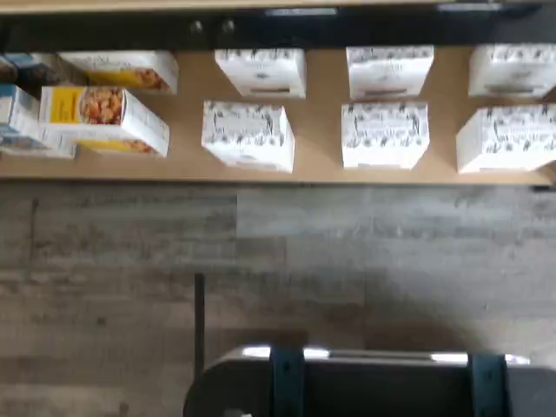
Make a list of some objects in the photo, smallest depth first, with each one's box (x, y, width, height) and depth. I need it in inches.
1. white patterned box: [456, 104, 100, 69], 28.7 in
2. white patterned box: [341, 103, 88, 66], 29.7 in
3. white patterned box: [202, 101, 93, 71], 30.5 in
4. white yellow food box: [39, 87, 130, 69], 31.1 in
5. white patterned box: [469, 44, 87, 53], 31.3 in
6. white patterned box: [346, 46, 88, 53], 32.4 in
7. white yellow food box: [0, 84, 76, 75], 33.4 in
8. white patterned box: [215, 49, 91, 49], 33.8 in
9. white yellow food box: [4, 53, 85, 33], 35.4 in
10. white yellow food box: [60, 50, 119, 43], 35.6 in

